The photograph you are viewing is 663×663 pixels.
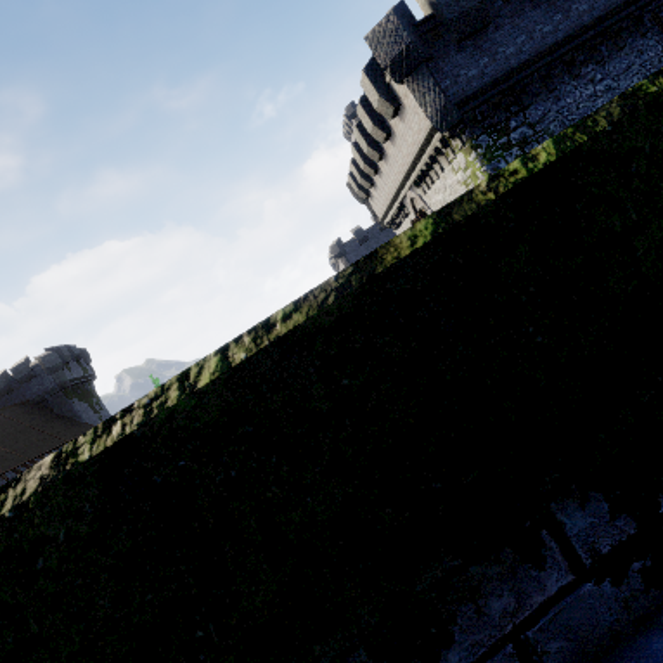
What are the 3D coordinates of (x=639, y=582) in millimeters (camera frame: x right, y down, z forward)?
(688, 546, 1219)

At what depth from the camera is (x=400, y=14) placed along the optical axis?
51.6ft

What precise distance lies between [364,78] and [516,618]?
67.6 feet

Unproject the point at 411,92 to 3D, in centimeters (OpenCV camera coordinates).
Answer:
(258, -765, 1656)

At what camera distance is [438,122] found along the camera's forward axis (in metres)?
16.5

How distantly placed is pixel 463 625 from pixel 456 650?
0.05 meters

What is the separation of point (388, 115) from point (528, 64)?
220 inches

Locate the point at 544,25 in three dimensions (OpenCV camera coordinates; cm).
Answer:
(690, -994, 1601)

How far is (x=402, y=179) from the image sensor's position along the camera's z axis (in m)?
24.8

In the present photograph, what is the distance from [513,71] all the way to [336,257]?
5100cm

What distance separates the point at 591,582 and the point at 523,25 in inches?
747

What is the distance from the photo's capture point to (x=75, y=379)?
2346 inches

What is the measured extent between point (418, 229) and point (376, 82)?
19.8 meters

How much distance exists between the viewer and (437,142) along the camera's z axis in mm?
18105

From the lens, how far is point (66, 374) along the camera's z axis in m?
58.4

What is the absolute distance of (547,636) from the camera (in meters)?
1.22

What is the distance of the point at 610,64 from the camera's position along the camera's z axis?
1653cm

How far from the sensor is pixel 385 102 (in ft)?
62.6
